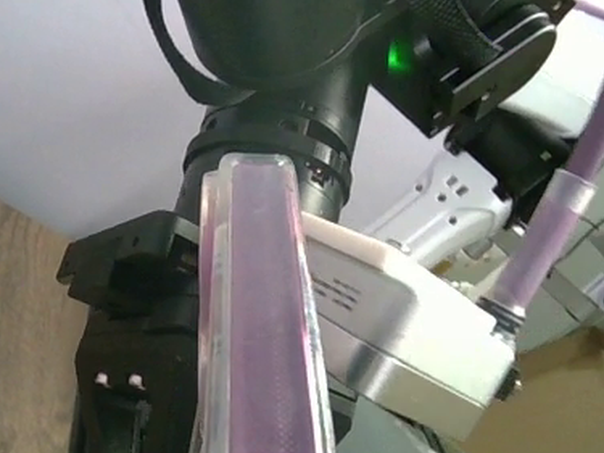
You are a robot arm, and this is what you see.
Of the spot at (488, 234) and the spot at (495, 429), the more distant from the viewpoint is the spot at (495, 429).
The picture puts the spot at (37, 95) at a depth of 65.1 cm.
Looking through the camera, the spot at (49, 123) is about 66.5 cm away.
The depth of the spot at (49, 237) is 64.3 cm.
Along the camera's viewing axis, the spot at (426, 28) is 23.3 cm out.
